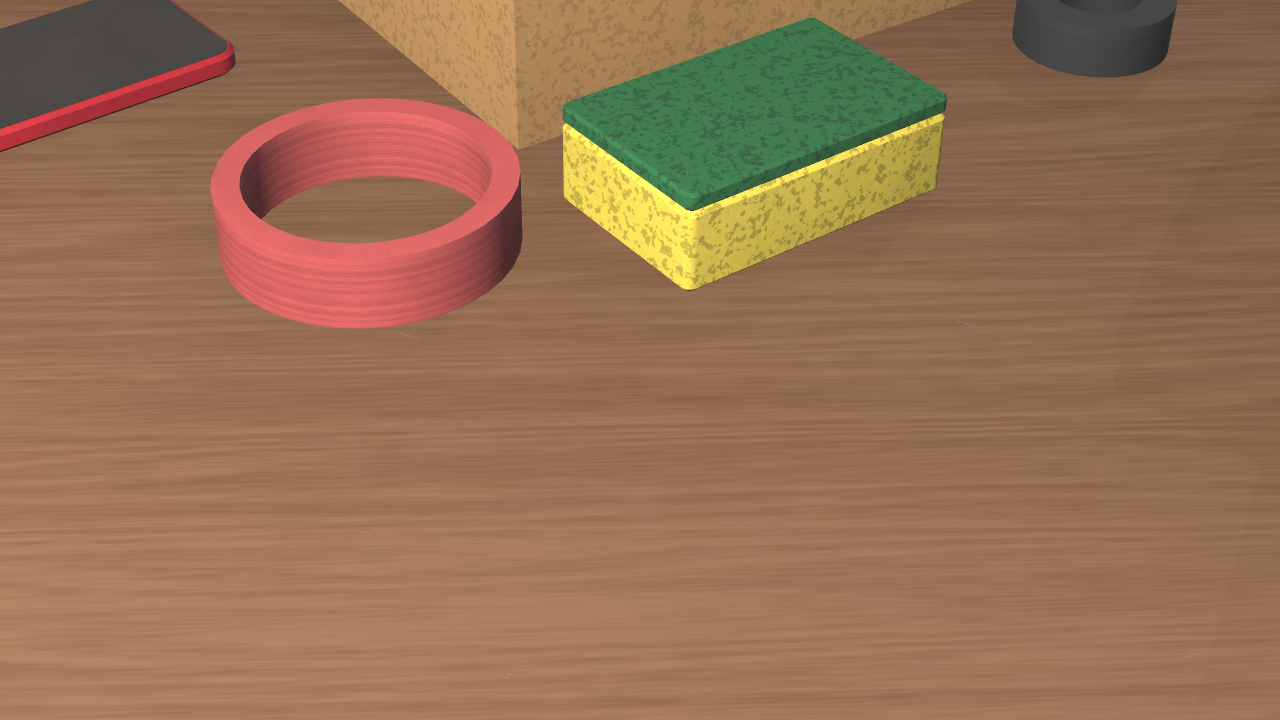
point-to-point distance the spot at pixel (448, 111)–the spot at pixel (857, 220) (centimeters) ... 13.4
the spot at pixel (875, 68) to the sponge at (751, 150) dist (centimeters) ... 6.6
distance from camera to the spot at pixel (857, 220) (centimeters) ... 62.3
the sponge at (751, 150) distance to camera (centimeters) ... 59.2
